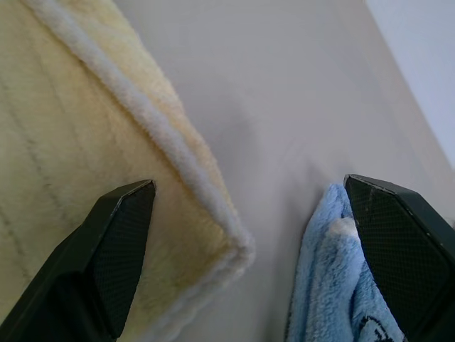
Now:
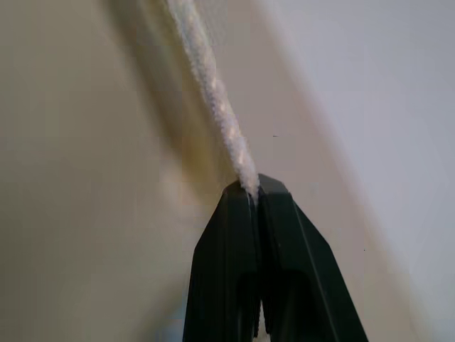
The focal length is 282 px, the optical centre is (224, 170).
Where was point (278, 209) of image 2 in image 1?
on the gripper
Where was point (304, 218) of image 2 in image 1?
on the gripper
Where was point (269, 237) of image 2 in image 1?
on the gripper
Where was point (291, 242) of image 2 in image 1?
on the gripper
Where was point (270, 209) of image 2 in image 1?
on the gripper
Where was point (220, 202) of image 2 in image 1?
on the gripper
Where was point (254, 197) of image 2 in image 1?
on the gripper
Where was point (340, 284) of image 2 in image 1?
on the gripper
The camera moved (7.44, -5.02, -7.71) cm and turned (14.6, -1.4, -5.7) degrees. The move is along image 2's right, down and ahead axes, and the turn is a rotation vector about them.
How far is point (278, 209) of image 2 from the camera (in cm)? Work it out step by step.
In image 1: it moves with the camera, so can't triangulate
Depth by eye ≈ 6.9 cm
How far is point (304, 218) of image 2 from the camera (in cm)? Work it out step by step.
In image 1: it moves with the camera, so can't triangulate
Depth by eye ≈ 7.0 cm
